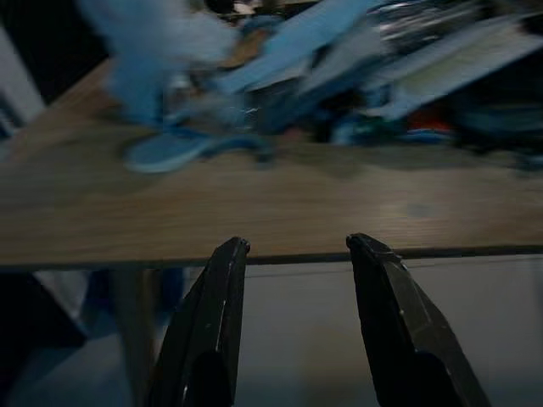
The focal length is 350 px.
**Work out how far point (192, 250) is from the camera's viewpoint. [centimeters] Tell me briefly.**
Seen from the camera, point (192, 250) lies at a depth of 27.1 cm.

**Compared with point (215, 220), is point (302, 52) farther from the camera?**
yep

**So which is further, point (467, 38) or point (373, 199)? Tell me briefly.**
Of point (467, 38) and point (373, 199), the more remote from the camera is point (467, 38).

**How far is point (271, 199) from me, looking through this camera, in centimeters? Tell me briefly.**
Point (271, 199) sits 31.4 cm from the camera.

